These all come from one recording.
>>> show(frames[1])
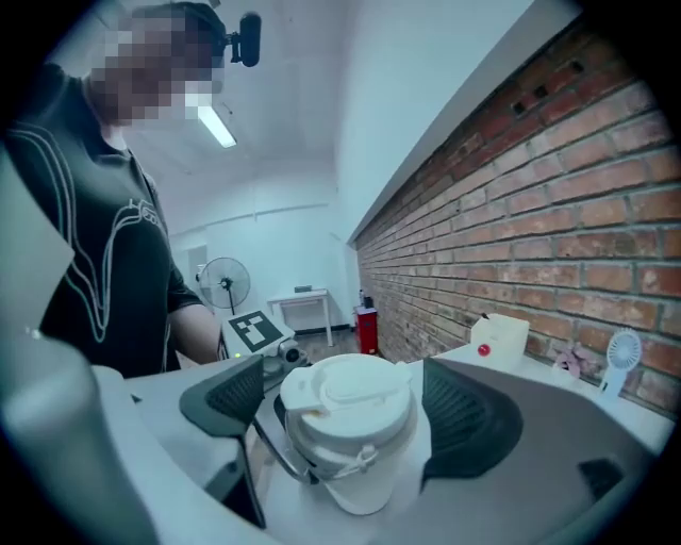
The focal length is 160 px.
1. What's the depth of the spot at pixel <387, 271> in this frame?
That's 1.26m.
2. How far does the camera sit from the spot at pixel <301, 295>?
The depth is 2.11m.
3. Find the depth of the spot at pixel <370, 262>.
Somewhere near 1.72m.
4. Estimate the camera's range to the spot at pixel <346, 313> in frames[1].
The camera is 2.47m from the spot at pixel <346, 313> in frames[1].
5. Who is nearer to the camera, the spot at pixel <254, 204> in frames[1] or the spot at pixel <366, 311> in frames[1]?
The spot at pixel <366, 311> in frames[1], by the look of it.
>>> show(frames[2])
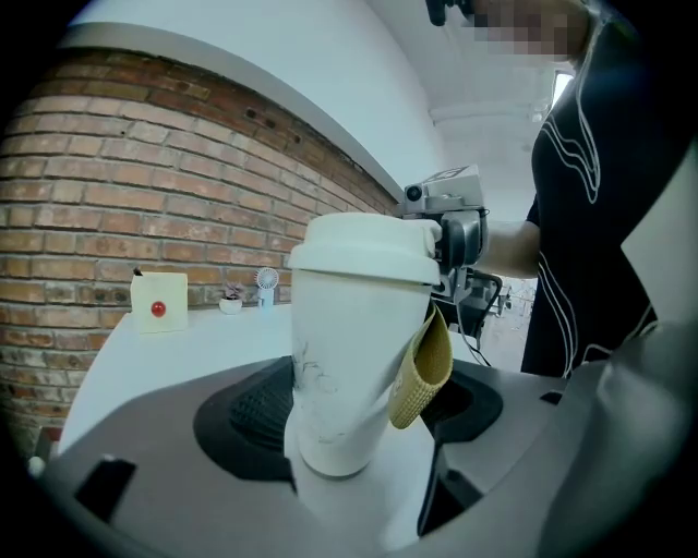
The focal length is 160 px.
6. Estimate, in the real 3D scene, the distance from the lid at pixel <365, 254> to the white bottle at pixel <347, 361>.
The distance is about 0.04m.
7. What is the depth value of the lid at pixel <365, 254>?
0.05m or so.
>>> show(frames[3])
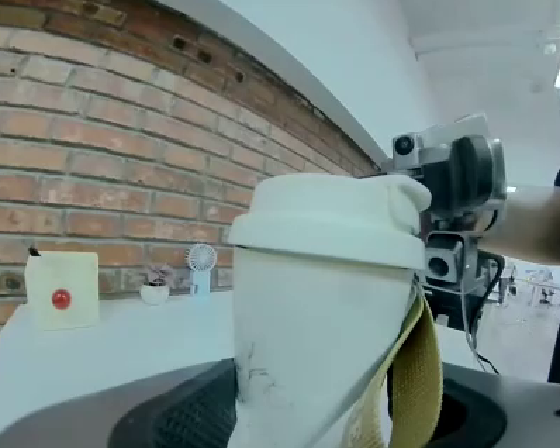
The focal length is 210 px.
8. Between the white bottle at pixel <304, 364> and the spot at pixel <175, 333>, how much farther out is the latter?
Estimated 0.25m.
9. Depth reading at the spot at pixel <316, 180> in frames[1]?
About 2.36m.
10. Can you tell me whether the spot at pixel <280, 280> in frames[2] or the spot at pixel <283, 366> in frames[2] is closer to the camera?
The spot at pixel <283, 366> in frames[2] is in front.
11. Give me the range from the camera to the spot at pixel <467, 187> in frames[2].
The camera is 0.13m from the spot at pixel <467, 187> in frames[2].
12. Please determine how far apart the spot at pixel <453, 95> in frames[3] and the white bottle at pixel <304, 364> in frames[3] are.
It's about 3.52m.
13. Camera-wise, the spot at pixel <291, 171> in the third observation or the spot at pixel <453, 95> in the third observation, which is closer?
The spot at pixel <291, 171> in the third observation is in front.
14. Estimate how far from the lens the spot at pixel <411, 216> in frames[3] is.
It's about 0.06m away.
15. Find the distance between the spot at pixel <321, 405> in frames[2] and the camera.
The depth is 0.07m.
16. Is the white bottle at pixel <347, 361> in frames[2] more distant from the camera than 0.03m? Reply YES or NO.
YES.
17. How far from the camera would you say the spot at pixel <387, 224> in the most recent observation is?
I'd estimate 0.06m.
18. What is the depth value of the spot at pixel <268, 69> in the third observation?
That's 0.65m.
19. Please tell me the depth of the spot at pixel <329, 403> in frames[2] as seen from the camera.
0.07m from the camera.
